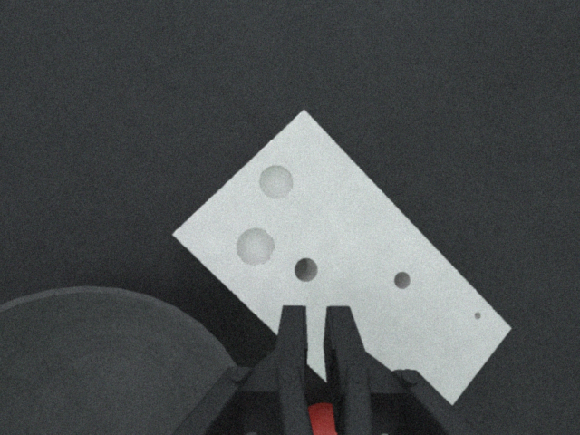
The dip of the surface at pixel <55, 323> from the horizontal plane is 43°.
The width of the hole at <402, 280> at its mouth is 1.0 cm.
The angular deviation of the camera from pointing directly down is 10°.
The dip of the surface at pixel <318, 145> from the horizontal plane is 0°.
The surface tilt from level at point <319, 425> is 64°.
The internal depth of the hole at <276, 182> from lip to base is 0.4 cm.
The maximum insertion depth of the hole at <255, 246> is 0.5 cm.
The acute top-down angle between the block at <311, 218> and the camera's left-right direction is 45°.
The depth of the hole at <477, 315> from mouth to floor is 0.4 cm.
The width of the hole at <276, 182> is 1.9 cm.
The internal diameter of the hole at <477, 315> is 0.4 cm.
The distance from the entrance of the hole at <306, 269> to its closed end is 2.6 cm.
